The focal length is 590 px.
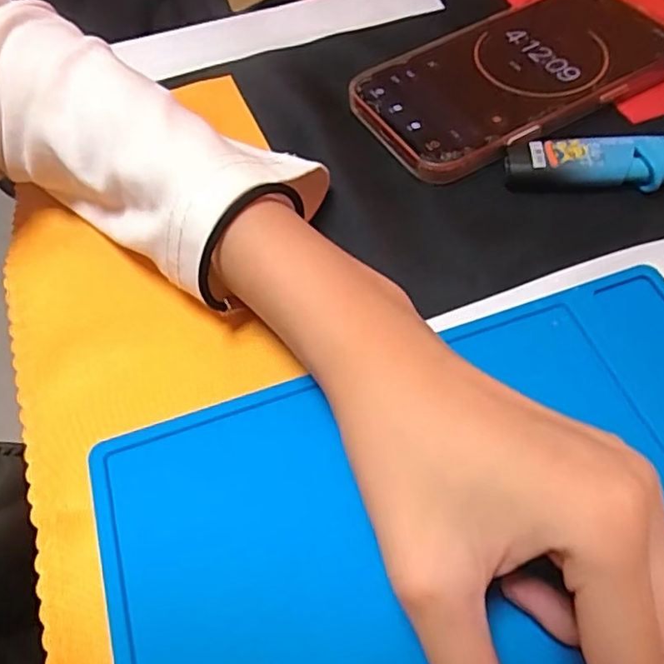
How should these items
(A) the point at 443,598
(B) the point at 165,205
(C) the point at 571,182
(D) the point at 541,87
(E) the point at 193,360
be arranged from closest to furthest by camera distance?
(A) the point at 443,598
(B) the point at 165,205
(E) the point at 193,360
(C) the point at 571,182
(D) the point at 541,87

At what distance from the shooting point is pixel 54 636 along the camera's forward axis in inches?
7.22

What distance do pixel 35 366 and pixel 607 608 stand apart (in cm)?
21.0

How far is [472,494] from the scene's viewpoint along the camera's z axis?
146 millimetres

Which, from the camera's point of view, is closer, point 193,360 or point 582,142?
point 193,360

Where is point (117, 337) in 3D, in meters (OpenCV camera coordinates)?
(-0.087, 0.002, 0.239)

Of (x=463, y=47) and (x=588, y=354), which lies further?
(x=463, y=47)

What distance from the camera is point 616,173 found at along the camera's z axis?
26.1 cm

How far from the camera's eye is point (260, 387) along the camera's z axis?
0.22 metres

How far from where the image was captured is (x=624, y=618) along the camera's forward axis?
0.13 metres

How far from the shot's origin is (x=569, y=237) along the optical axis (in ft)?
0.82

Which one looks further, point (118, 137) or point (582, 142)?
point (582, 142)

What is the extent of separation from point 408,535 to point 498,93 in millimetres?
229

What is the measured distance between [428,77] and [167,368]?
19.5 cm

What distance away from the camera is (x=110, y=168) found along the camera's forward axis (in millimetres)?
218

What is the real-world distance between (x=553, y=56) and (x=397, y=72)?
0.260ft

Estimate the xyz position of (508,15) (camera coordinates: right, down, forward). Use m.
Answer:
(0.096, -0.172, 0.322)

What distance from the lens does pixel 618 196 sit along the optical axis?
26.5cm

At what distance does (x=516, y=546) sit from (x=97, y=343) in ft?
0.58

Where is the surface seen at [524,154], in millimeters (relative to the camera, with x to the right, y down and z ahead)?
(87, -80, 266)

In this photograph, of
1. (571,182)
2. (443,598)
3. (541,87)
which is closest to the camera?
(443,598)

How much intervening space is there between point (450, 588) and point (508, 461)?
0.03 m

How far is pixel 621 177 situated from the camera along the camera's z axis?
0.26m
